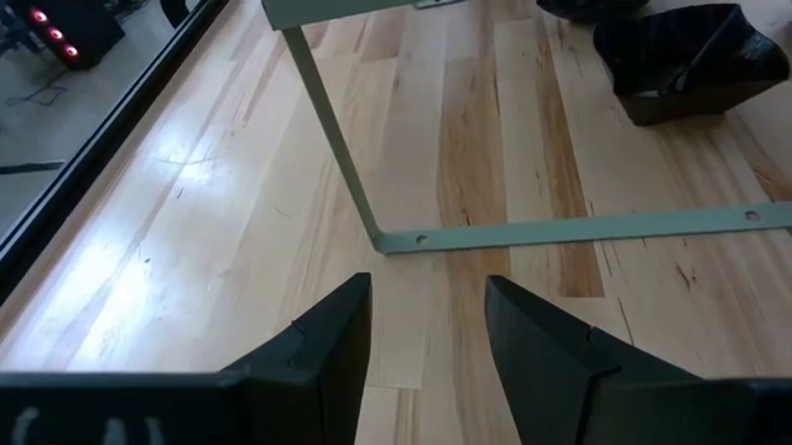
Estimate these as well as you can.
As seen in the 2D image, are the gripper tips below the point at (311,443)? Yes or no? No.
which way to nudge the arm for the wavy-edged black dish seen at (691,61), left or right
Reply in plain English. Pretty sure it's right.
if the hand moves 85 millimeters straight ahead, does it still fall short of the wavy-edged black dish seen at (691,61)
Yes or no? yes
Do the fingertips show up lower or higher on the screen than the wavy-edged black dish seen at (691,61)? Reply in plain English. The fingertips are lower in the image.
